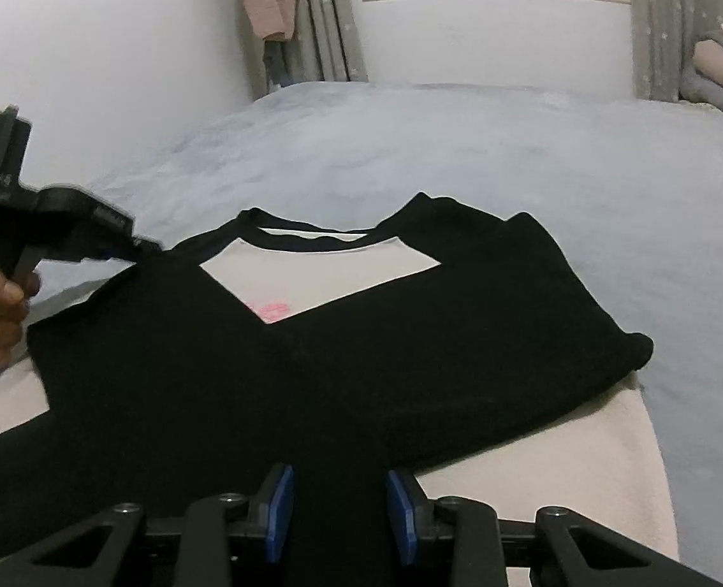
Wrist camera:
Need depth of the spot at pixel <589, 157> from the camera. Report lengths in millimeters. It's roughly 539 mm from the lens.
Between the spot at pixel <394, 136> and the spot at pixel <308, 347>, what's the distance in millimeters? Around 525 mm.
Is it more than 400 mm from the camera to the spot at pixel <394, 136>? yes
What's the distance to the spot at pixel <221, 301> from the camera position in millimeters? It's 280 mm away.
